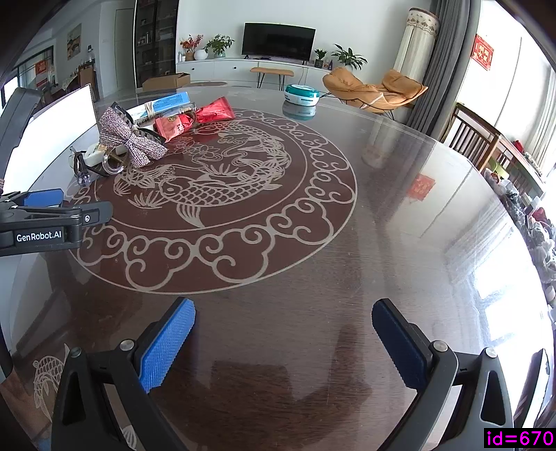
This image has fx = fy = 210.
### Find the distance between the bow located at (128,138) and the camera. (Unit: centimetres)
about 15.2 cm

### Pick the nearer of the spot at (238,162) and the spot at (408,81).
the spot at (238,162)

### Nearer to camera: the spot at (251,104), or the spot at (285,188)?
the spot at (285,188)

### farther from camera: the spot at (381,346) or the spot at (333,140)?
the spot at (333,140)

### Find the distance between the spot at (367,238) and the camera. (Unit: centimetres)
about 16.8 cm

